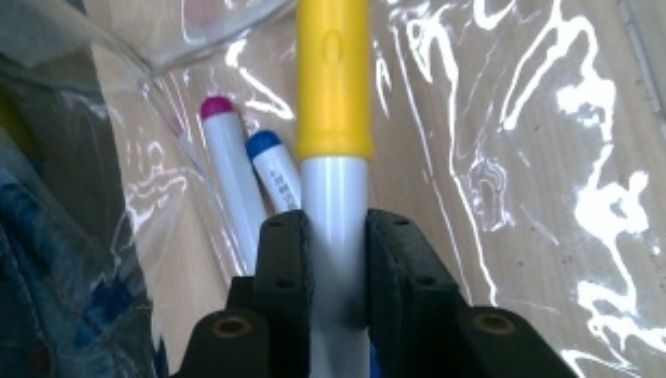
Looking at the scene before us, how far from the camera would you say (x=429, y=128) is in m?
0.203

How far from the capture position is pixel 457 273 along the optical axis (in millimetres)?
201

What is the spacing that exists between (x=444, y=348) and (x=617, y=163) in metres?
0.162

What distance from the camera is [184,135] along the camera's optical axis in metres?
0.206

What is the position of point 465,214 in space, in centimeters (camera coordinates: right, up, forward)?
(5.5, -1.1, 20.2)

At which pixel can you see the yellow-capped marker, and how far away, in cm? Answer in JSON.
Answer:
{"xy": [334, 119], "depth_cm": 11.2}

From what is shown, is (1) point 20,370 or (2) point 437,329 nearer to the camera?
(2) point 437,329

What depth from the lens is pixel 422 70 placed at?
0.205m

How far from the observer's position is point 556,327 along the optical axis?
19.8 centimetres

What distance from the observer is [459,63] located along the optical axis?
20.4 cm

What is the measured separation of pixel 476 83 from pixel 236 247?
12.3cm

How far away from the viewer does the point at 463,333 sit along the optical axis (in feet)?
0.231

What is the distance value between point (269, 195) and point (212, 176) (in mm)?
29

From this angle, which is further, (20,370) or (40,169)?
(40,169)

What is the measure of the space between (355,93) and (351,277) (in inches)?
1.71

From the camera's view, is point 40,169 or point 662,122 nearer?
point 662,122

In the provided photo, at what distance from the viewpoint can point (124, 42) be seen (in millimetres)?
208

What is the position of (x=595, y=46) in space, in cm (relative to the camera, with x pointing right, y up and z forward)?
(10.7, 5.8, 20.4)
